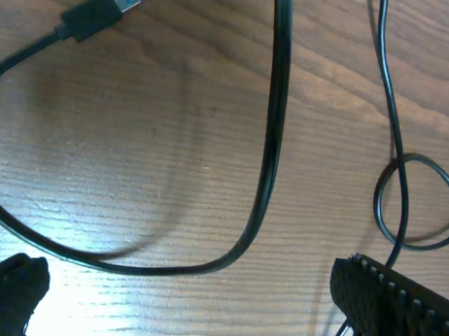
1. I'm the arm. In my wrist camera, how far is the black USB plug near (95,14) above or below where I'm pointing? I need it in m. A rough figure will do.
Up by 0.07 m.
2. Approach-axis distance from fingertips to the black USB plug near (95,14), please. I need it in m. A rough figure will do.
0.10 m.
3. Is the target, the black USB plug near (95,14), left or right of where the fingers are?
Left.
